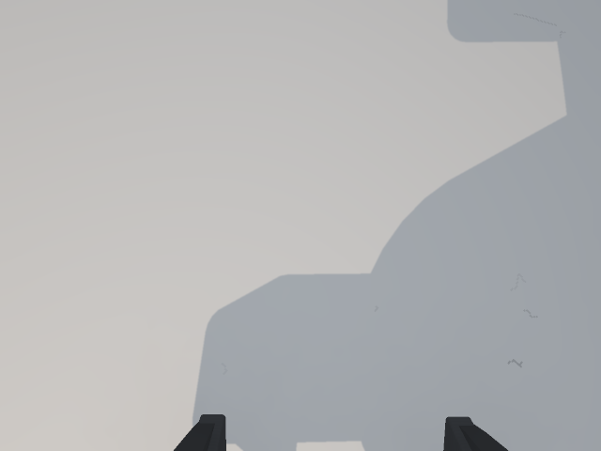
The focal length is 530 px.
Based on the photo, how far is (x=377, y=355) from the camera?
150 millimetres

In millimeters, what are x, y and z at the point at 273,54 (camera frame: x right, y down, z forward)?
(-9, -55, 171)

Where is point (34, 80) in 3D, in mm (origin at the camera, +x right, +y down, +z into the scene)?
(-82, -45, 165)

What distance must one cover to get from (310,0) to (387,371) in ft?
0.395

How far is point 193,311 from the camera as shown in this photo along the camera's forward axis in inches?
5.91

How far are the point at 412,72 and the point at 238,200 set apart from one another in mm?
70

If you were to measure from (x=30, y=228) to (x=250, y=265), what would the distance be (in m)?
0.064

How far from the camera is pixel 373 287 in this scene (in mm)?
155

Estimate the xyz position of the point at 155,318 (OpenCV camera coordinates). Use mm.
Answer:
(-41, 26, 149)

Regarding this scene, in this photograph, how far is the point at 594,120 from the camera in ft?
0.562

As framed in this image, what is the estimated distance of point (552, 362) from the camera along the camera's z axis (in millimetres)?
152

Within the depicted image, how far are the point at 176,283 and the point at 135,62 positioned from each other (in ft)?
0.235

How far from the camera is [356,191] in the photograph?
0.530 feet

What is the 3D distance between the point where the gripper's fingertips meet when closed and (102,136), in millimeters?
108

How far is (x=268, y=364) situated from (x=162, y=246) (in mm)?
45

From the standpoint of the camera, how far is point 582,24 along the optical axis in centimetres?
18.0

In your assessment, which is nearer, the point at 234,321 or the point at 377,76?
the point at 234,321

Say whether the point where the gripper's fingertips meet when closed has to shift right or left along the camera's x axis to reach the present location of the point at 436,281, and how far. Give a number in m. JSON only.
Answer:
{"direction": "right", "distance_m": 0.031}

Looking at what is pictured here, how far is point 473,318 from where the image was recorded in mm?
154

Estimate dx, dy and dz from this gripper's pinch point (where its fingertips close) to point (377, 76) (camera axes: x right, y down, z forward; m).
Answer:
(0.016, -0.100, 0.039)

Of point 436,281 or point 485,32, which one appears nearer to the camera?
point 436,281

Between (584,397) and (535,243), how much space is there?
0.045 meters

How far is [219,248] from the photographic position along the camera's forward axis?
0.508 feet
